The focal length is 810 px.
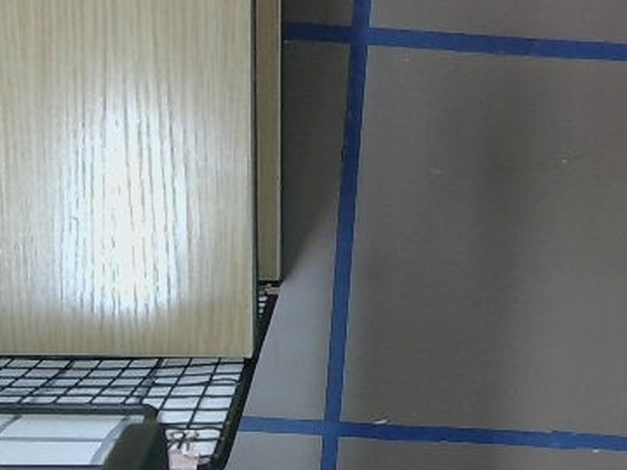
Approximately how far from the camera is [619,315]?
483mm

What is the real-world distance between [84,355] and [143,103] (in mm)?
132

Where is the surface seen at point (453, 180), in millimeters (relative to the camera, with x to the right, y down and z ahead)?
(83, -33, 476)

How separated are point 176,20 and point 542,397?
0.307 metres

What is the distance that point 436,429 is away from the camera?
1.624 ft

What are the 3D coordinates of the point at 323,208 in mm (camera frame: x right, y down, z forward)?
(6, -16, 477)

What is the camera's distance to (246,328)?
0.414m

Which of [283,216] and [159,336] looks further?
[283,216]

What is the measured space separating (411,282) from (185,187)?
0.159 meters

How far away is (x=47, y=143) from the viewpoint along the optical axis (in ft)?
1.268

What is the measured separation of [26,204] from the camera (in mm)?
390

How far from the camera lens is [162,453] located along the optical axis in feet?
0.474

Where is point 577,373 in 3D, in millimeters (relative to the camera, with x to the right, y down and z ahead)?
(162, 85, 488)

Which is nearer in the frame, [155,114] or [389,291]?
[155,114]

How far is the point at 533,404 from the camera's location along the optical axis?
1.612 feet

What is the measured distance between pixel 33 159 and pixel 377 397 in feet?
0.797

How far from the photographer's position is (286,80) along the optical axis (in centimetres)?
46.7

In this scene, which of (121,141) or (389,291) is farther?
(389,291)

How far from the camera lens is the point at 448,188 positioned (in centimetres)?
47.7

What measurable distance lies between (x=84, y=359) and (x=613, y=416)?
1.037ft

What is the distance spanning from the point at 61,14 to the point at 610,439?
395 mm
